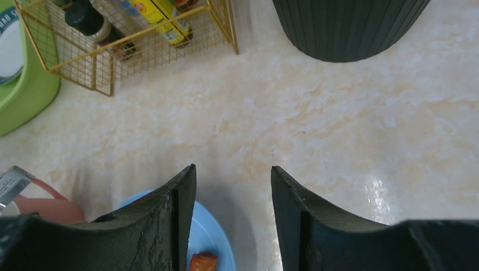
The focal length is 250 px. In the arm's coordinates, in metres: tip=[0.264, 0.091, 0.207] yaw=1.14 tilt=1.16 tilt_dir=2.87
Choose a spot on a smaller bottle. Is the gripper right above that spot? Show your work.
Smaller bottle: at (83, 18)
Spot straight below the gripper: (282, 188)
Error right in the picture ≈ -0.217 m
Error up in the picture ≈ 0.204 m
Picture right, in the arm's axes = (cos(yaw), sin(yaw)) = (cos(1.14), sin(1.14)) = (0.418, 0.909)
Picture up, in the arm's axes = (-sin(yaw), cos(yaw)) = (-0.909, 0.418)
Move = error right × picture right + error up × picture up = -0.217 × (0.418, 0.909) + 0.204 × (-0.909, 0.418) = (-0.276, -0.112) m
New position = tip + move = (0.264, 0.091) + (-0.276, -0.112) = (-0.012, -0.021) m
Distance to move = √((-0.276)² + (-0.112)²) = 0.298 m
Lined up (within 0.02 m)? 0.298 ≥ 0.02, so no
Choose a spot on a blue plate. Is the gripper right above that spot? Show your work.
Blue plate: at (208, 239)
Spot straight below the gripper: (282, 188)
Error right in the picture ≈ -0.091 m
Error up in the picture ≈ -0.064 m
Picture right, in the arm's axes = (cos(yaw), sin(yaw)) = (cos(1.14), sin(1.14)) = (0.418, 0.909)
Picture up, in the arm's axes = (-sin(yaw), cos(yaw)) = (-0.909, 0.418)
Move = error right × picture right + error up × picture up = -0.091 × (0.418, 0.909) + (-0.064) × (-0.909, 0.418) = (0.020, -0.109) m
New position = tip + move = (0.264, 0.091) + (0.020, -0.109) = (0.284, -0.018) m
Distance to move = √(0.020² + (-0.109)²) = 0.111 m
Lined up (within 0.02 m)? 0.111 ≥ 0.02, so no
